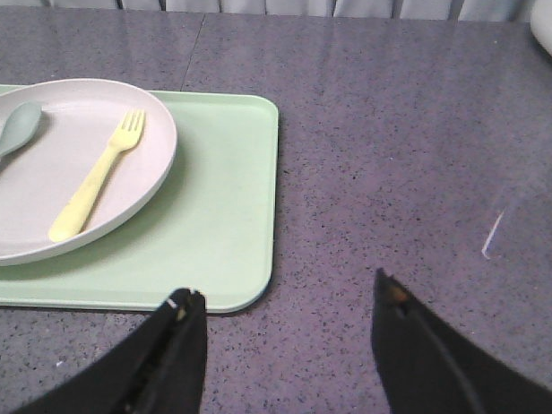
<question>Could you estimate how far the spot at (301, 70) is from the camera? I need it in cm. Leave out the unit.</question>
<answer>54.4</answer>
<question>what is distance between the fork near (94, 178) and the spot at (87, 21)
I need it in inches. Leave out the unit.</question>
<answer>13.8</answer>
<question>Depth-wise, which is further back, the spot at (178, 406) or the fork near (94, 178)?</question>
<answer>fork near (94, 178)</answer>
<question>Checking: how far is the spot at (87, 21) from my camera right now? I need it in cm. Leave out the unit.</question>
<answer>62.5</answer>
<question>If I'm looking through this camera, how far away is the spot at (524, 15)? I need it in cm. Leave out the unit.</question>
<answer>64.6</answer>
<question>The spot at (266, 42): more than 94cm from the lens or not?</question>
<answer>no</answer>
